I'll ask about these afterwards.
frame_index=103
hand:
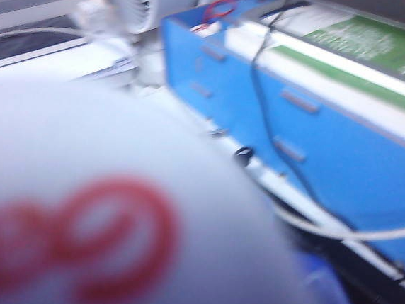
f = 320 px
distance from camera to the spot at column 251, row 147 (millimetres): 389
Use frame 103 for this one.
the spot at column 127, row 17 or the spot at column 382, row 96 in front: spot at column 382, row 96
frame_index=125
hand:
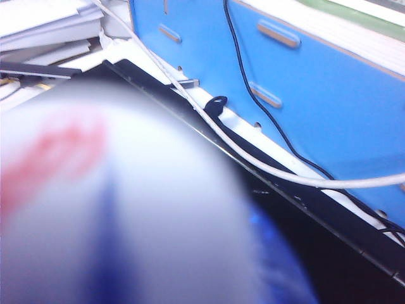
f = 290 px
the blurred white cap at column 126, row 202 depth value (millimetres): 222
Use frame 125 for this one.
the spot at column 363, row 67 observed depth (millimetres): 195
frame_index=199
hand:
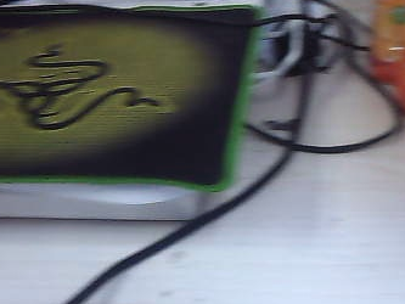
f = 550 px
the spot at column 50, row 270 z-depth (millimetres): 323
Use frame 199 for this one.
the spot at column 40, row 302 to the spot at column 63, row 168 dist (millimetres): 74
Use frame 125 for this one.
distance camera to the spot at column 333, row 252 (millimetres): 200
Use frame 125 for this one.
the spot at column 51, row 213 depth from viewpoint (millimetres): 217
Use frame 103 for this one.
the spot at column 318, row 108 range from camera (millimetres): 288
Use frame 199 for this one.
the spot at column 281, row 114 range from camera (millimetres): 468
